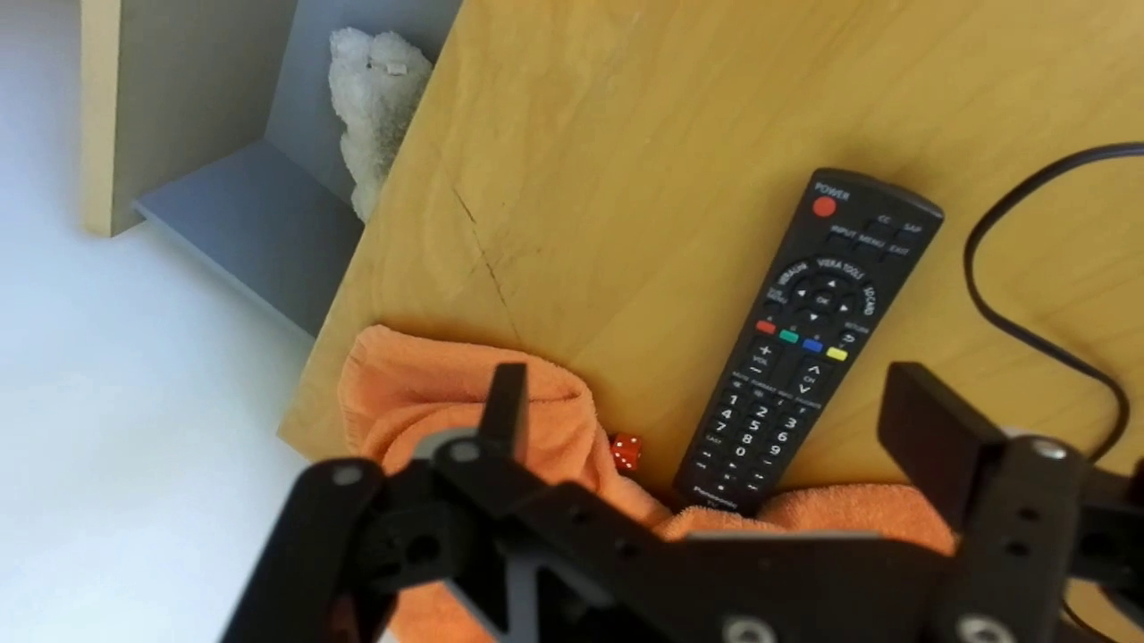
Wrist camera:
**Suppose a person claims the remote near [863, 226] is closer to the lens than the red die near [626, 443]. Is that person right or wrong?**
Right.

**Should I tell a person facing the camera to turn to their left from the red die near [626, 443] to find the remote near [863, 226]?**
Yes.

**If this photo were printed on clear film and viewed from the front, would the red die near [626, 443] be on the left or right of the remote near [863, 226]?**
Left.

